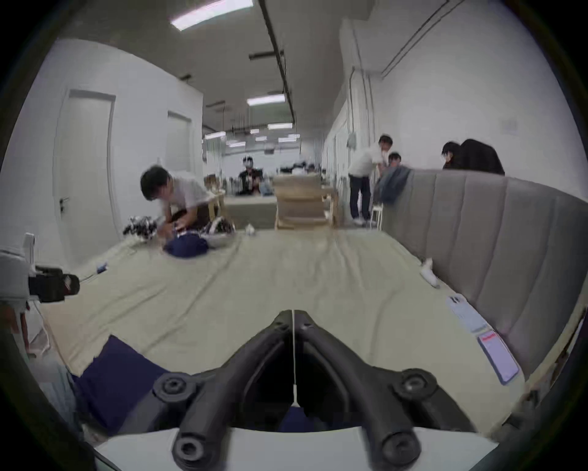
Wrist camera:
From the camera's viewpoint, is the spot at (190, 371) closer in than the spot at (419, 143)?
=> yes
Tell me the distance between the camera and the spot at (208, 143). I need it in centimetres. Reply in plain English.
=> Roughly 728 centimeters from the viewpoint.
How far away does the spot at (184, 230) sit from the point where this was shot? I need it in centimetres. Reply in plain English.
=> Roughly 114 centimeters from the viewpoint.
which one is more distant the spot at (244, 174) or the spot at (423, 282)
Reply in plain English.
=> The more distant is the spot at (244, 174).
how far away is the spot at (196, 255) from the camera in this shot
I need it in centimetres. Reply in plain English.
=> It's about 73 centimeters away.
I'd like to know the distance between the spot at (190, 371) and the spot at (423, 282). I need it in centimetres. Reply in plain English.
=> About 69 centimeters apart.
